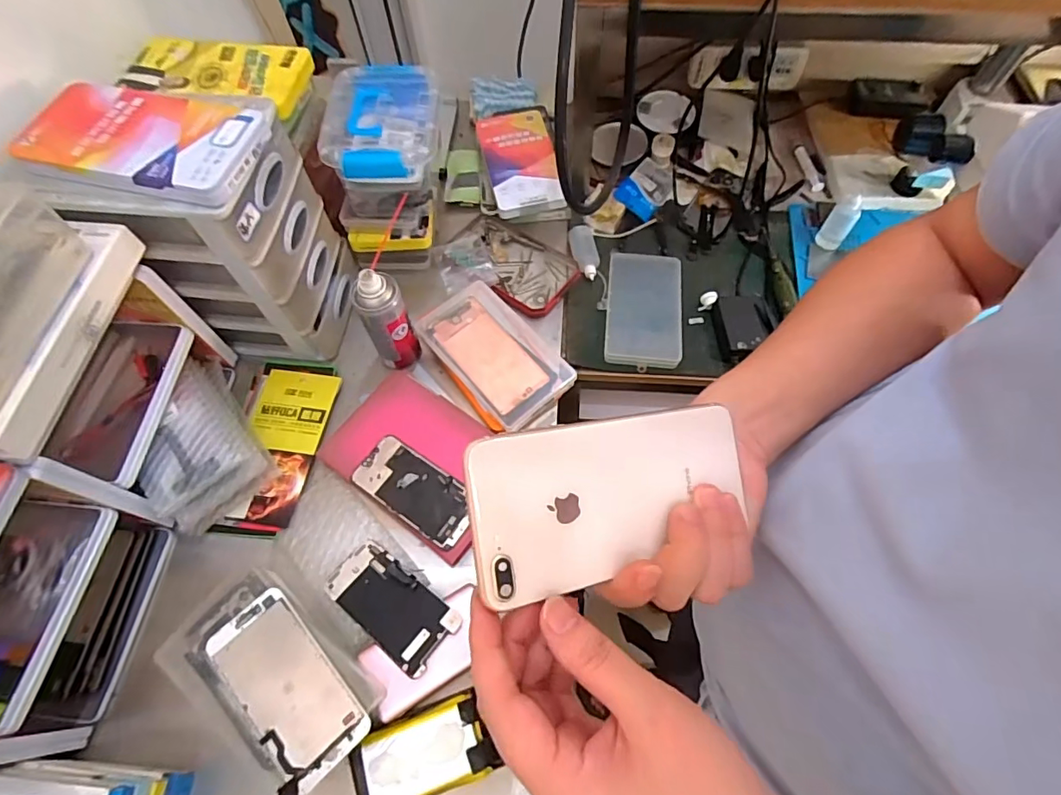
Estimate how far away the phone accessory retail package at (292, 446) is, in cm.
60.5
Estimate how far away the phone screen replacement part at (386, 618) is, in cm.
51.2
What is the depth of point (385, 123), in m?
0.595
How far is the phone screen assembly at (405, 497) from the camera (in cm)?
56.7
